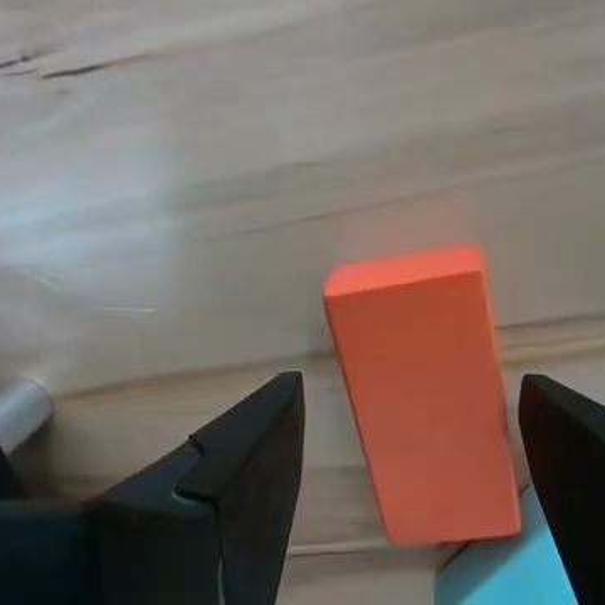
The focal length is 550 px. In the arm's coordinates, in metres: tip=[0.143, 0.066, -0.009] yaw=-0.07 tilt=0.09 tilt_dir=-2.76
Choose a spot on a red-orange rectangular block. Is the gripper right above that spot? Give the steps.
Red-orange rectangular block: at (409, 301)
Going straight down, the gripper lands at: (427, 402)
Offset right in the picture ≈ -0.004 m
Offset up in the picture ≈ 0.025 m
Picture right, in the arm's axes = (cos(yaw), sin(yaw)) = (cos(-0.07), sin(-0.07)) = (0.998, -0.070)
Picture up, in the arm's axes = (-sin(yaw), cos(yaw)) = (0.070, 0.998)
Move = offset right · picture right + offset up · picture up = -0.004 · (0.998, -0.070) + 0.025 · (0.070, 0.998) = (-0.002, 0.025) m
Goal = tip + move = (0.143, 0.066) + (-0.002, 0.025) = (0.141, 0.091) m
Length of the move = √((-0.002)² + 0.025²) = 0.025 m
Lined up (within 0.02 m)? 0.025 ≥ 0.02, so no
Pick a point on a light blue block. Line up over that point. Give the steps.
Light blue block: at (510, 572)
Going straight down, the gripper lands at: (427, 402)
Offset right in the picture ≈ 0.020 m
Offset up in the picture ≈ -0.042 m
Picture right, in the arm's axes = (cos(yaw), sin(yaw)) = (cos(-0.07), sin(-0.07)) = (0.998, -0.070)
Picture up, in the arm's axes = (-sin(yaw), cos(yaw)) = (0.070, 0.998)
Move = offset right · picture right + offset up · picture up = 0.020 · (0.998, -0.070) + (-0.042) · (0.070, 0.998) = (0.017, -0.043) m
Goal = tip + move = (0.143, 0.066) + (0.017, -0.043) = (0.160, 0.023) m
Length of the move = √(0.017² + (-0.043)²) = 0.046 m
Lined up before moving (within 0.02 m)? 0.046 ≥ 0.02, so no
